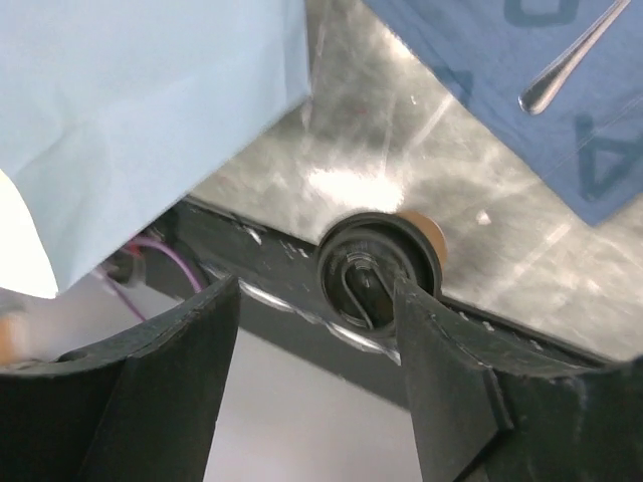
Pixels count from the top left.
**Question:** Tell me the distance between the camera and the spot at pixel x=249, y=250.
[A] 112.6 centimeters
[B] 42.1 centimeters
[C] 68.8 centimeters
**Answer:** B

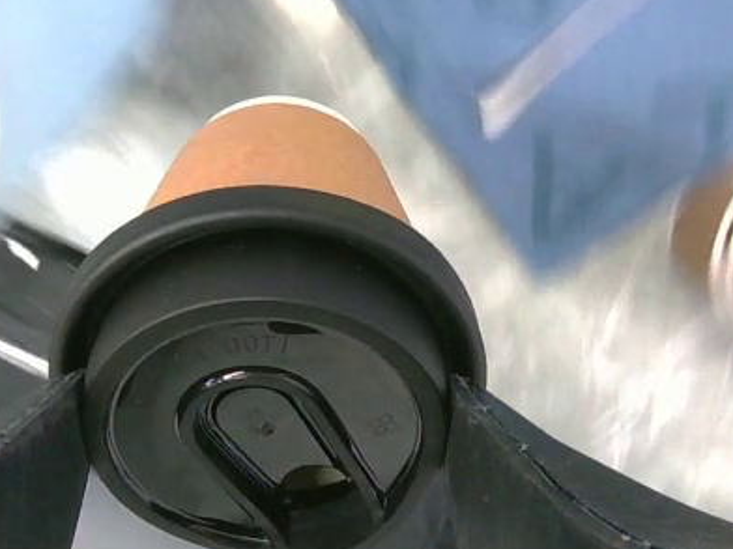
**Question:** Tell me the distance between the camera and the spot at pixel x=201, y=460.
[A] 21.3 centimeters
[B] 8.8 centimeters
[C] 33.3 centimeters
[D] 13.7 centimeters
**Answer:** D

